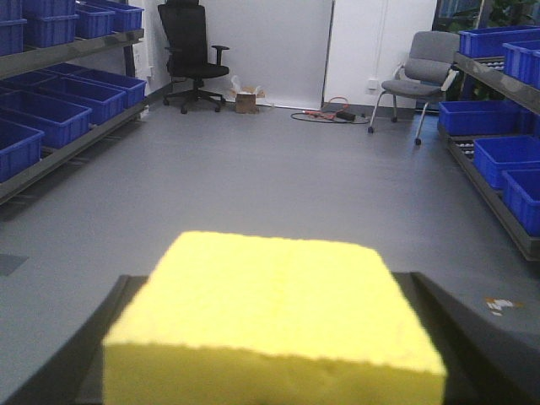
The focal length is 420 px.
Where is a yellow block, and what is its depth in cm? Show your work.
Location: (275, 325)
Endpoints: (119, 318), (418, 318)
Span in the image = 418 - 119 = 299 px
Real span: about 5.9 cm
Distance from the camera = focal length * real span / span in the image = 420 * 5.9 / 299 = 8.3 cm
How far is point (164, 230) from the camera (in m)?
2.00
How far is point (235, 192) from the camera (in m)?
2.42
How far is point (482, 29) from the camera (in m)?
2.90
